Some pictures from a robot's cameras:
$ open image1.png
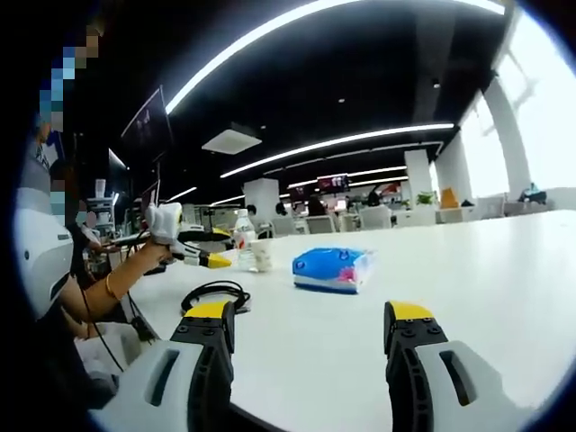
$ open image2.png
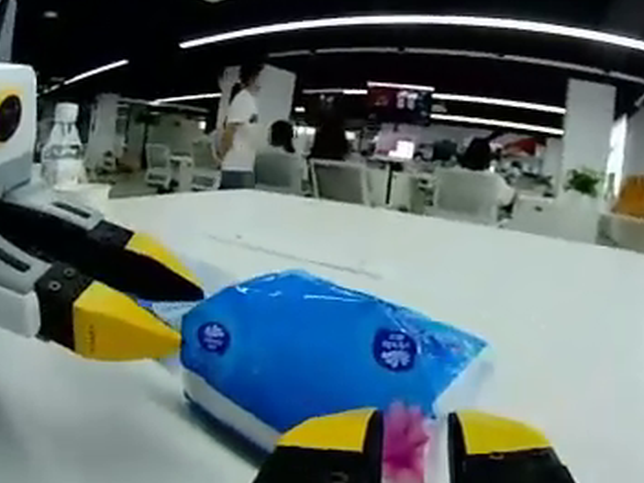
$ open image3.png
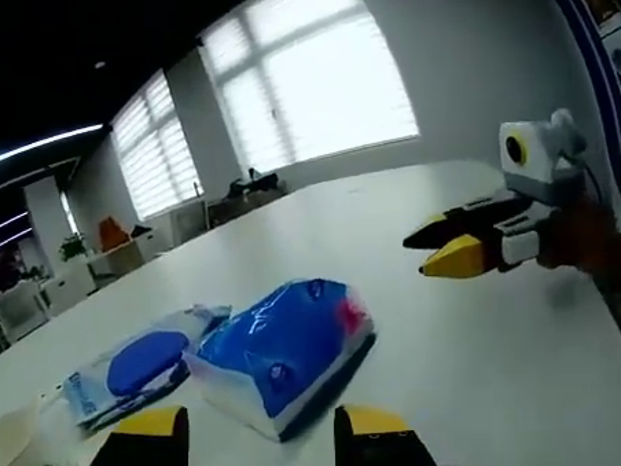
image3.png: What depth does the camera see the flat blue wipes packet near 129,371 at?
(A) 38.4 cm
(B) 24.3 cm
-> (B)
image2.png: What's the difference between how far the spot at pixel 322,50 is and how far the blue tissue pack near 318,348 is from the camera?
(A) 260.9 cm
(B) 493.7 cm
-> (B)
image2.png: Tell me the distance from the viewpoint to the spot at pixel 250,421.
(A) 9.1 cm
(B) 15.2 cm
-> (B)
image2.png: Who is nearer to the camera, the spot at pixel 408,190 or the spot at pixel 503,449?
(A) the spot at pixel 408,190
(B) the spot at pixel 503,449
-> (B)
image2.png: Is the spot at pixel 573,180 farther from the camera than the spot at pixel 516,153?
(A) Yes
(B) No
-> (B)
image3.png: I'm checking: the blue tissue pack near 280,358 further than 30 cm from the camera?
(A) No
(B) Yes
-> (A)
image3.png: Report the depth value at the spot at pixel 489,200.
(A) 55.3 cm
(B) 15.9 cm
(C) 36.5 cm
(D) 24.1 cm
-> (D)
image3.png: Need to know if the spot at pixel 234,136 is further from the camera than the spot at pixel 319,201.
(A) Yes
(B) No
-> (A)
